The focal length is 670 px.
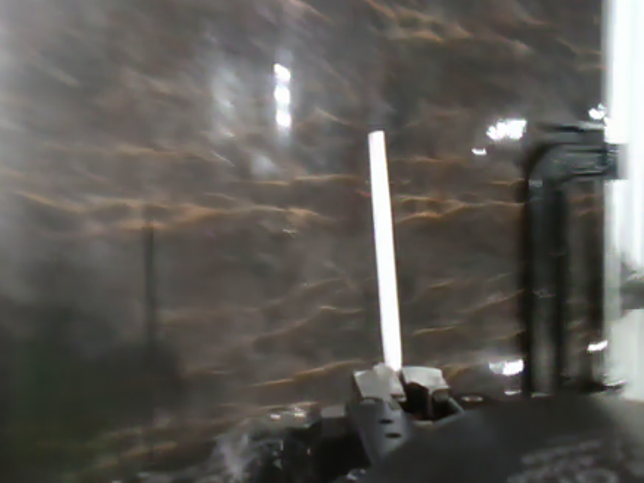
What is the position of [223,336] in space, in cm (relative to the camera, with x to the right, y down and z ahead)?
(-6.9, 6.7, 46.6)

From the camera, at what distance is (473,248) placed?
0.618 meters

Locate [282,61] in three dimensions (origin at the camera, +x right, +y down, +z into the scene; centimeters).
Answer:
(-2.9, -12.9, 47.6)

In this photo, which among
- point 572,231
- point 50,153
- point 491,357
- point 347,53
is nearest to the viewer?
point 50,153

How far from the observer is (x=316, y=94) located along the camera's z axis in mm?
497

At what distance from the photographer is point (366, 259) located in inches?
21.25

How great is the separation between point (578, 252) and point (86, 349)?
20.27 inches

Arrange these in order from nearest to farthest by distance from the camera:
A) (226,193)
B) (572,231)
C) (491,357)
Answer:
(226,193) < (491,357) < (572,231)

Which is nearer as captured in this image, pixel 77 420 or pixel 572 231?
pixel 77 420

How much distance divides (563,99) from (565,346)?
0.251m

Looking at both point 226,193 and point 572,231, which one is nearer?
point 226,193

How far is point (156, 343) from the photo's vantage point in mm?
436

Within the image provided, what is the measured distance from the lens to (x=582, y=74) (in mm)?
696

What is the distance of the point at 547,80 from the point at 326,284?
1.050 feet

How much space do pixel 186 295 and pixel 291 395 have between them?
0.121 m

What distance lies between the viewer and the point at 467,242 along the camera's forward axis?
0.612 metres

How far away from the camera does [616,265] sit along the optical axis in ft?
2.485

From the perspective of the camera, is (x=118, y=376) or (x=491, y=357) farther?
(x=491, y=357)

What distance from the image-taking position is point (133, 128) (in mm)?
413

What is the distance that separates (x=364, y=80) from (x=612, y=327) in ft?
1.416

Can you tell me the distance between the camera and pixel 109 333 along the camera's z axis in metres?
0.416

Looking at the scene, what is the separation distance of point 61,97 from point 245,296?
0.182 metres

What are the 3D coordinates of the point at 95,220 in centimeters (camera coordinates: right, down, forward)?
(-14.0, -1.3, 40.3)
